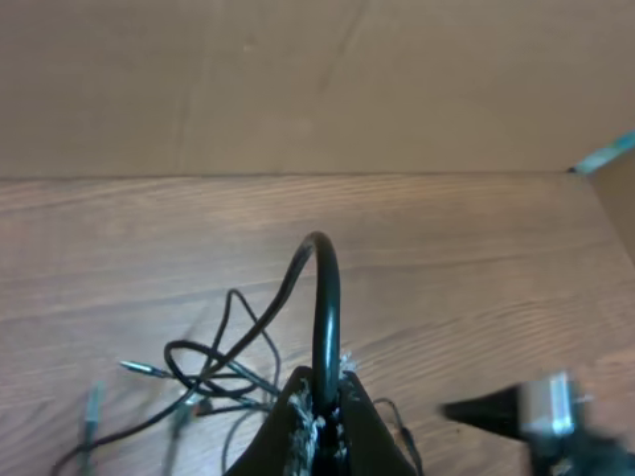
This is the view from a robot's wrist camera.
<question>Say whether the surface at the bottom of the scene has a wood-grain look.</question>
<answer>Yes, the surface has a wood-grain look.</answer>
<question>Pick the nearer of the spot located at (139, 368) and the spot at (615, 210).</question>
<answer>spot located at (139, 368)</answer>
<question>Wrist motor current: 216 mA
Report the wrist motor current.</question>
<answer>The wrist motor current is 216 mA.</answer>
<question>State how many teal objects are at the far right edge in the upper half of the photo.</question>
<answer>There is one teal object there.</answer>
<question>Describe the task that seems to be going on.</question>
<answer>The gripper seems to be handling a thin black cable above a wooden surface.</answer>
